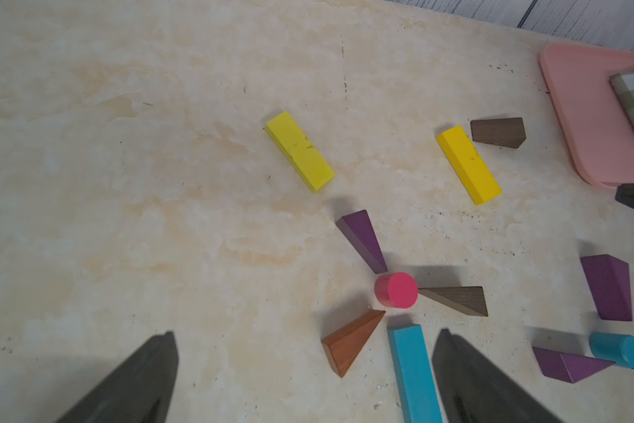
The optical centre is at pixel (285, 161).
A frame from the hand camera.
Vector, fingertips to the pink cylinder, camera axes x right, y down, z forward, inches.

[3.6, 1.7, 6.6]

camera frame (x right, y down, z forward): where is the long yellow bar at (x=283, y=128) relative to the fingertip point, in inches?

[-0.6, -4.1, 8.6]

